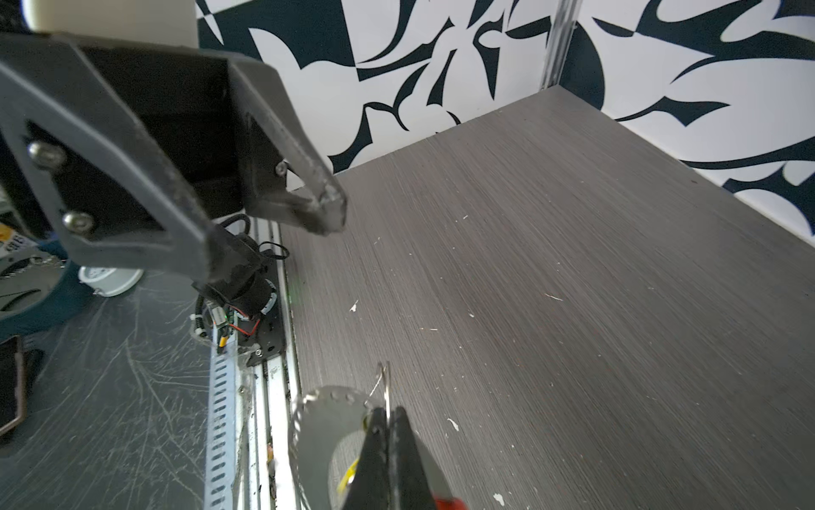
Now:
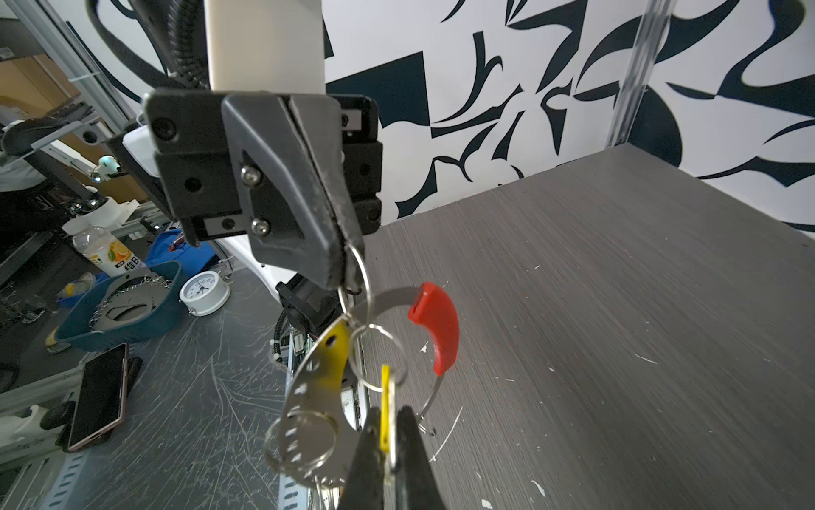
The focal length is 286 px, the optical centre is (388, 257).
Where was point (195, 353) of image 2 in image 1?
[106, 337]
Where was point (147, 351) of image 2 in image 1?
[48, 341]
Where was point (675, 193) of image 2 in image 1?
[594, 136]
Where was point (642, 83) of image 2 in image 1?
[572, 19]
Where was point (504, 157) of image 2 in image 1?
[440, 102]
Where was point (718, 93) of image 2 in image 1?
[637, 30]
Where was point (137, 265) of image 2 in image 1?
[22, 244]
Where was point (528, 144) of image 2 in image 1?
[463, 87]
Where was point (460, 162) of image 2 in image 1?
[393, 109]
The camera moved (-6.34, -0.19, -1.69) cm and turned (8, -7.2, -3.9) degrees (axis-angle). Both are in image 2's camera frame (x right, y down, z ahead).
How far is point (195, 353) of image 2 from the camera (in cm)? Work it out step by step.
In image 1: (106, 337)
Lens distortion: small
With the camera's turn undone = (106, 337) rotated by (-8, 7.2, 3.9) degrees = (154, 353)
Shift in x = 154 - 195 = -41 px
Pixels from centre = 154 - 388 = -234 px
Depth = (focal length * move right - pixels from centre * move ahead) / shift = (286 * (-6.34) - (-234) * (-1.69)) / (-41) = (-1813.24 - 395.46) / (-41) = -2208.7 / (-41) = 53.9 cm
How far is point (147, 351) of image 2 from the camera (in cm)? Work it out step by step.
In image 1: (48, 341)
Lens distortion: small
With the camera's turn undone = (48, 341) rotated by (-8, 7.2, 3.9) degrees = (107, 352)
Shift in x = 107 - 147 = -40 px
Pixels from centre = 107 - 388 = -281 px
Depth = (focal length * move right - pixels from centre * move ahead) / shift = (286 * (-6.34) - (-281) * (-1.69)) / (-40) = (-1813.24 - 474.89) / (-40) = -2288.13 / (-40) = 57.2 cm
